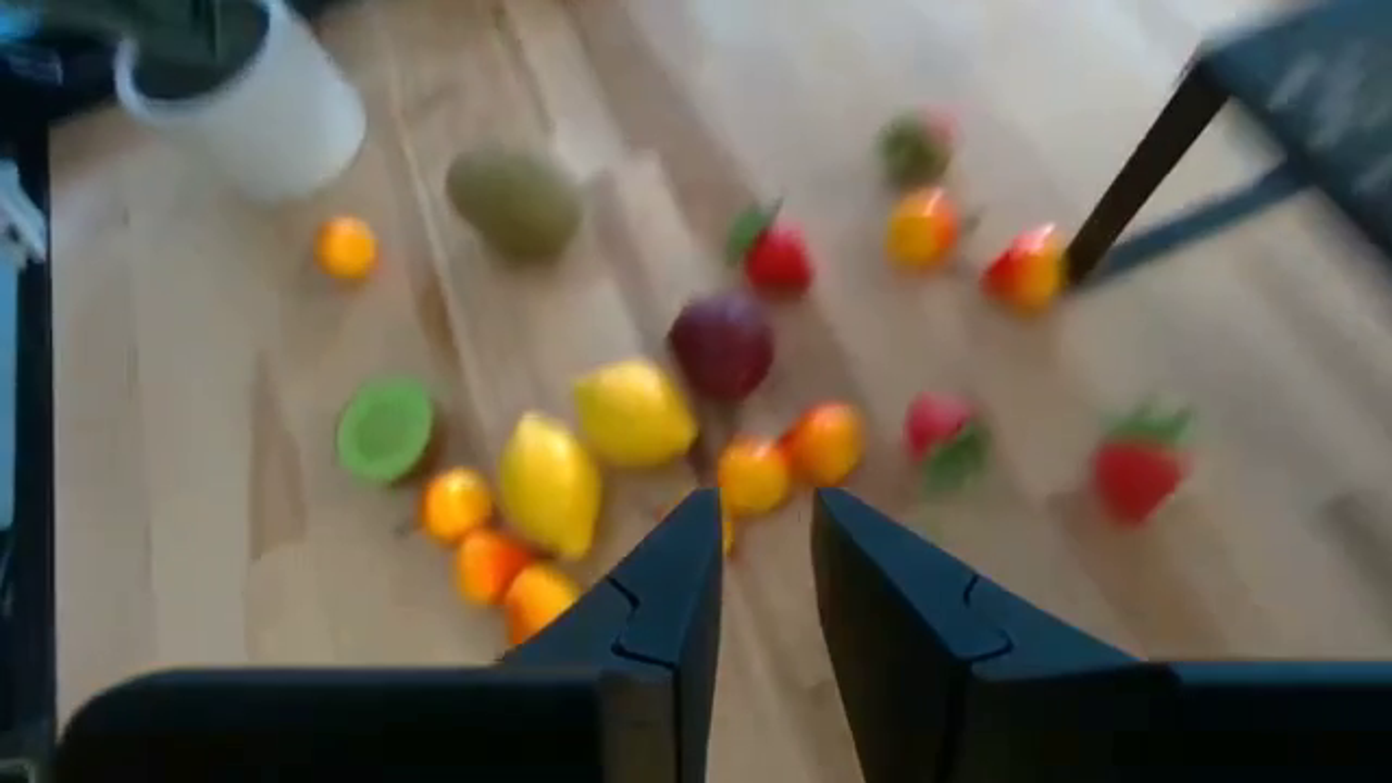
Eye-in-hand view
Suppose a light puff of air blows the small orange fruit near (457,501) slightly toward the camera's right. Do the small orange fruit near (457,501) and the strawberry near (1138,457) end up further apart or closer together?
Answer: closer together
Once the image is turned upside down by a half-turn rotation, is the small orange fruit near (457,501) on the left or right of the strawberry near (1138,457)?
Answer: right
